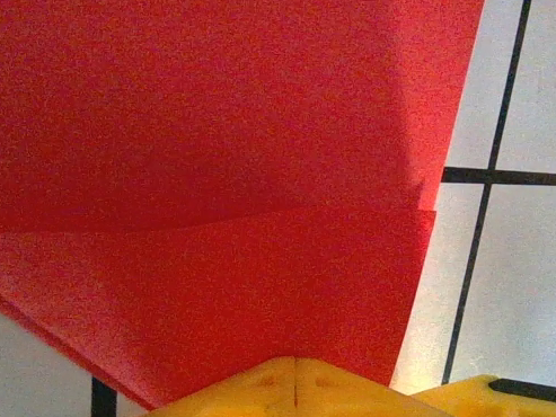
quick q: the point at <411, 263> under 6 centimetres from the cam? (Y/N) N
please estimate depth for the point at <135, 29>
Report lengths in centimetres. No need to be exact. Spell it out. Six centimetres
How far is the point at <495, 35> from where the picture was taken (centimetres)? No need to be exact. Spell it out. Eleven centimetres
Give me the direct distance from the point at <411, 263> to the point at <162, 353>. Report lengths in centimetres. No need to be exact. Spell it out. Six centimetres
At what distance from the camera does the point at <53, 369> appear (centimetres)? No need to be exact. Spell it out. Seven centimetres
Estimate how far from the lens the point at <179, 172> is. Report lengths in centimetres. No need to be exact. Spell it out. Seven centimetres
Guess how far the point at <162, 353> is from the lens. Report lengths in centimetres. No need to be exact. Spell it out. Seven centimetres
